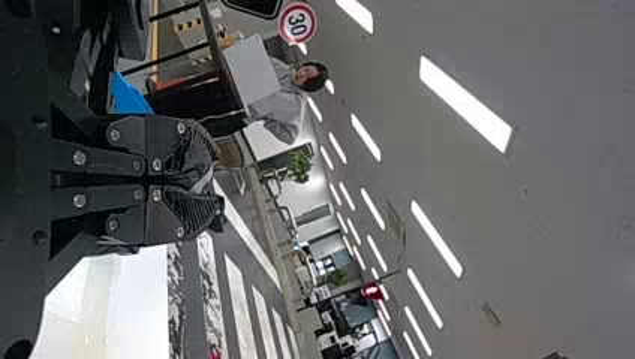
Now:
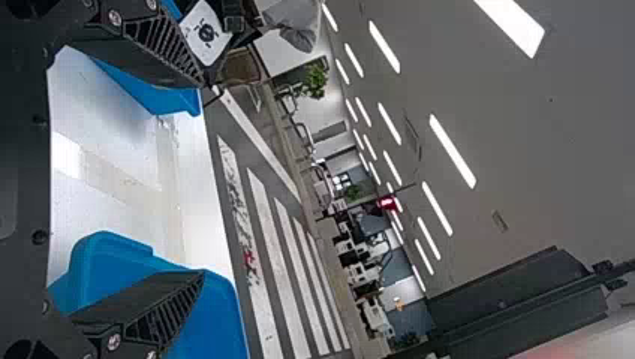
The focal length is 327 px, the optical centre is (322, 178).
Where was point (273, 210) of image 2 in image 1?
[250, 300]
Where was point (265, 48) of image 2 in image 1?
[251, 134]
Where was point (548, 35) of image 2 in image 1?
[515, 132]
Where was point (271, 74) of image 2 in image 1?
[258, 157]
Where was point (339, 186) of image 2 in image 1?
[322, 271]
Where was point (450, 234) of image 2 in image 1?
[439, 327]
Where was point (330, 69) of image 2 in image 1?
[314, 155]
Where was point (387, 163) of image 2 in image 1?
[371, 248]
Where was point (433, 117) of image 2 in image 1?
[415, 203]
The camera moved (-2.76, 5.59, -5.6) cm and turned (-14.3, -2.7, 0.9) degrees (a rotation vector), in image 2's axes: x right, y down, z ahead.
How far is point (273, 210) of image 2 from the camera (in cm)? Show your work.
Match in image 1: (250, 300)
Lens distortion: small
With the camera's turn undone = (250, 300) rotated by (14.3, 2.7, -0.9) degrees = (271, 214)
Shift in y = 214 - 210 = 4 px, too small to triangulate
Depth ~ 444.7 cm
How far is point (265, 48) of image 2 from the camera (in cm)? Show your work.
Match in image 1: (251, 134)
Lens distortion: small
With the camera's turn undone = (251, 134) rotated by (14.3, 2.7, -0.9) degrees = (261, 48)
Shift in x = 261 - 265 = -4 px, too small to triangulate
Depth ~ 792.8 cm
